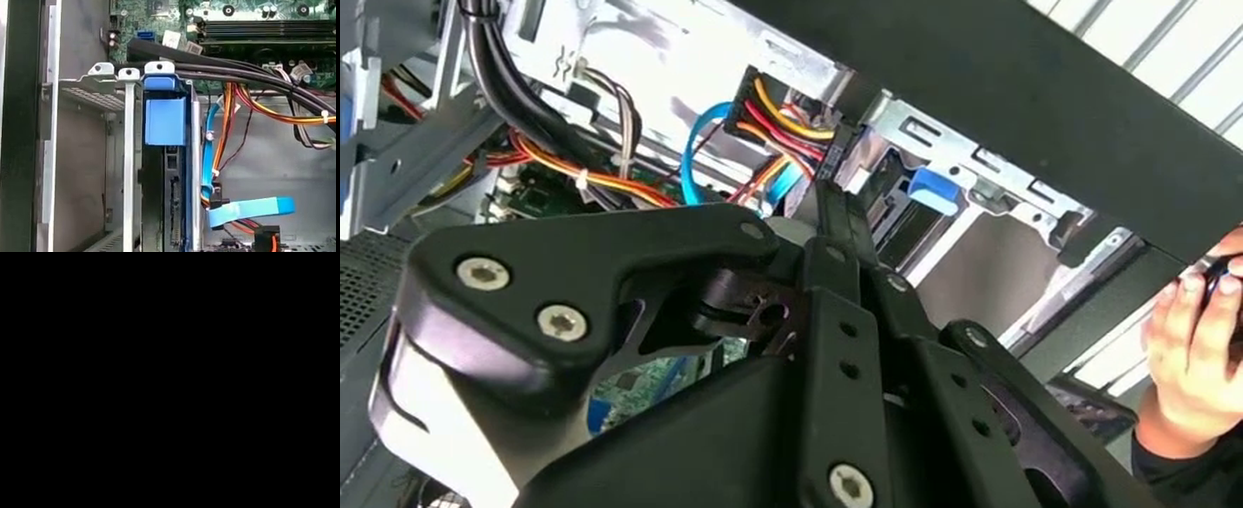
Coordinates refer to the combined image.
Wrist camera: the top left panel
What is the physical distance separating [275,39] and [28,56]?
22.8 centimetres

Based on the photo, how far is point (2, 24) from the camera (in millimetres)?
393

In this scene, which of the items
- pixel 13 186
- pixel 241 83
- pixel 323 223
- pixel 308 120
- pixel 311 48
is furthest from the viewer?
pixel 323 223

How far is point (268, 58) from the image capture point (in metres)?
0.309

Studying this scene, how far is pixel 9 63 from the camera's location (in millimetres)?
196

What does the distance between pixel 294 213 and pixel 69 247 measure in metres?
0.209

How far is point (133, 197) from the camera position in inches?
7.88

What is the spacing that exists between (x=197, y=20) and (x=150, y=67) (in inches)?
5.72

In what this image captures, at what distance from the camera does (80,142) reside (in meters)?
0.293

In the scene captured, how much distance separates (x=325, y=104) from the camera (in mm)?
250

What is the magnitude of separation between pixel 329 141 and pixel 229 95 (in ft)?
0.339

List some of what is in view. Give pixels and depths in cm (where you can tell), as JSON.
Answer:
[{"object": "orange-and-black power connector", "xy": [266, 248], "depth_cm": 19.5}, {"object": "flat blue data cable", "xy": [250, 214]}, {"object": "disk", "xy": [164, 177], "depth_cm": 19.9}]

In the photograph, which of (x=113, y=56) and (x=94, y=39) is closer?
(x=94, y=39)

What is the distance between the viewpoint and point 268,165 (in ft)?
1.104

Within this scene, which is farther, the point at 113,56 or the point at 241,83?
the point at 113,56

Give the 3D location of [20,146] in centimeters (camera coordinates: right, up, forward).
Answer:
(-7.7, -1.1, 19.1)

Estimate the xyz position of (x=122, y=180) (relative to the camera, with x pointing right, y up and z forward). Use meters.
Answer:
(-0.045, -0.055, 0.355)

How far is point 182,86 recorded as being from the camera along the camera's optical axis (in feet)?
0.678
